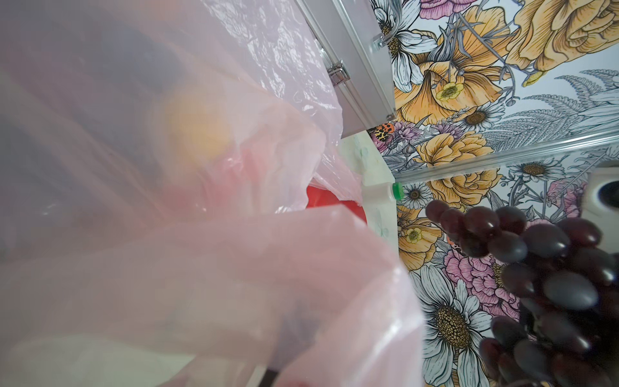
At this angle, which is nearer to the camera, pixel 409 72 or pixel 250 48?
pixel 250 48

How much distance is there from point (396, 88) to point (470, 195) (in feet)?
1.656

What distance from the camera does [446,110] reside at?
0.673 meters

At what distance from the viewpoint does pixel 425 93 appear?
63.8 cm

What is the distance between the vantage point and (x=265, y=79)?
144 mm

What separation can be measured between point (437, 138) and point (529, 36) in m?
0.323

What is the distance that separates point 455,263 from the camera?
0.741m

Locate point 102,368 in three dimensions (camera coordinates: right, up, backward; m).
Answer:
(-0.104, -0.088, -0.112)

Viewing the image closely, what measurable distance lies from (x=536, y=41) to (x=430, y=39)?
232mm

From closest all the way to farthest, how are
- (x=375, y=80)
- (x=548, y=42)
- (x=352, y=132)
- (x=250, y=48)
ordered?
(x=250, y=48) < (x=375, y=80) < (x=352, y=132) < (x=548, y=42)

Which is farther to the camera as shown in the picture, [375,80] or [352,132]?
[352,132]

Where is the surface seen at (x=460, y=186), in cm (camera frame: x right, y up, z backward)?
(62.5, 0.4, -85.9)

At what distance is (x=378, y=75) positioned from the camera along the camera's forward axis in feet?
1.026

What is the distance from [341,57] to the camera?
28.3 cm

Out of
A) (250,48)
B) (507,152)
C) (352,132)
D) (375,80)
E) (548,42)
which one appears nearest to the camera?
(250,48)

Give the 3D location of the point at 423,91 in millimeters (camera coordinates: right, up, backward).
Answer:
(351, 263, -634)

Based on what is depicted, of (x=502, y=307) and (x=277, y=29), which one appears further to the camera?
(x=502, y=307)

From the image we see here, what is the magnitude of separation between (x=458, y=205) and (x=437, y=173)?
0.150 meters

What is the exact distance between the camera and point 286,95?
155 mm

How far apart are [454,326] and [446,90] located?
2.195 ft

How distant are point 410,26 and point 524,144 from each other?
1.926 ft

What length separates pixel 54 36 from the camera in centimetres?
9.7

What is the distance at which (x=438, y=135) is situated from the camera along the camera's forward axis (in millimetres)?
755
